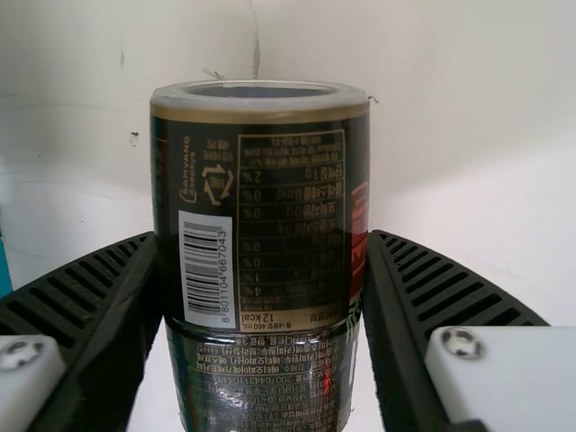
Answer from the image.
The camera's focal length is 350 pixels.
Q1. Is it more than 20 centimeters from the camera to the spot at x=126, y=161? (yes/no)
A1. No.

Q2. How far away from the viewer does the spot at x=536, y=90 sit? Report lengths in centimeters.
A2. 15.0 centimeters.

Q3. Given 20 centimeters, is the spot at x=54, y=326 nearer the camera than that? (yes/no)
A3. Yes.

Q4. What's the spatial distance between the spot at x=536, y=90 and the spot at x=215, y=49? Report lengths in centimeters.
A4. 13.8 centimeters.

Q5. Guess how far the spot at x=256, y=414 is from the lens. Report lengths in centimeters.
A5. 9.4 centimeters.

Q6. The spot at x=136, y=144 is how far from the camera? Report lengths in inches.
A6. 6.1 inches.

